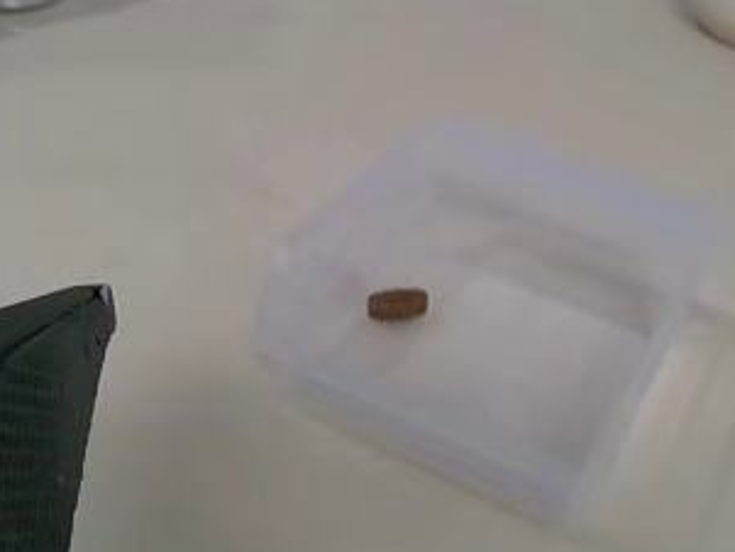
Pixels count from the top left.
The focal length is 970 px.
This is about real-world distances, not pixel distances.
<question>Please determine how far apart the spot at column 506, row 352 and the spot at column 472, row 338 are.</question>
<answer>1.2 centimeters</answer>
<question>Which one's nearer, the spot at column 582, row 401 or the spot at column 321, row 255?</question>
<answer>the spot at column 582, row 401</answer>
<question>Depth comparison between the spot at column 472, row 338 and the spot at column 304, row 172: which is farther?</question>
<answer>the spot at column 304, row 172</answer>
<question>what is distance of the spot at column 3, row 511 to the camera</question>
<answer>7.4 centimeters</answer>
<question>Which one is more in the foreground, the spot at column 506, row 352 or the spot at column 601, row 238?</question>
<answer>the spot at column 506, row 352</answer>
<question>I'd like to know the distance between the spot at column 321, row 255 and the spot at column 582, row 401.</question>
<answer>10.0 centimeters</answer>
